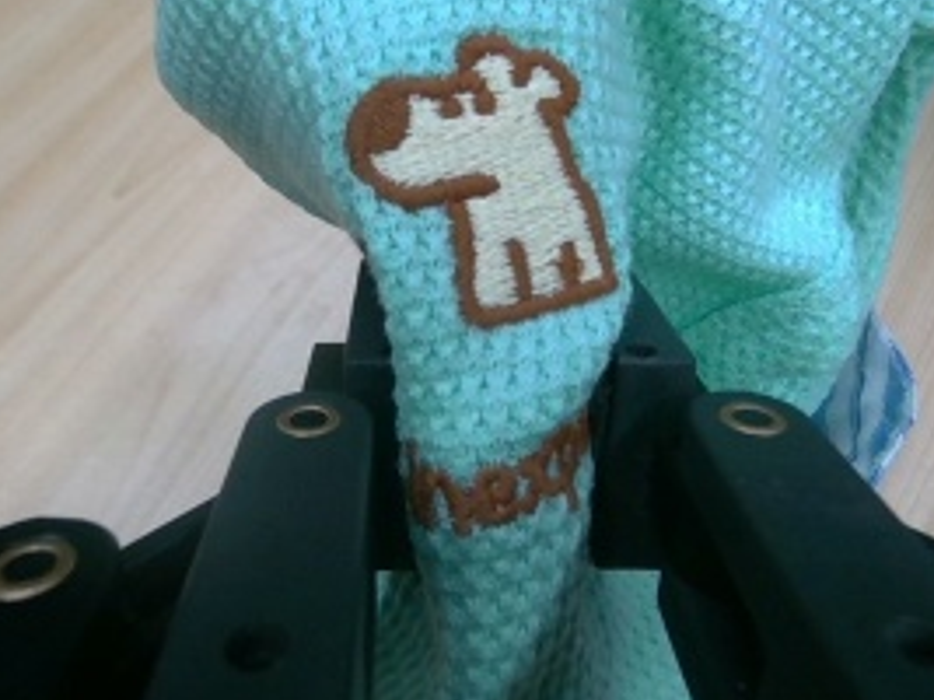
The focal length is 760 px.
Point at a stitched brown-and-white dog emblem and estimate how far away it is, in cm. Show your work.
Position in the image: (456, 138)
Endpoints: (450, 76), (523, 317)
Apparent size = √((523 - 450)² + (317 - 76)²) = 252 px
Physical size ≈ 2.4 cm
Depth = focal length · physical size / apparent size = 760 · 2.4 / 252 = 7.2 cm
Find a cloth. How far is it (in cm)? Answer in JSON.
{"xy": [571, 89], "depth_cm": 7.6}
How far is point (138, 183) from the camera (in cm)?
28.0
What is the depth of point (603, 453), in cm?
8.1
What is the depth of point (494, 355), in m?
0.074
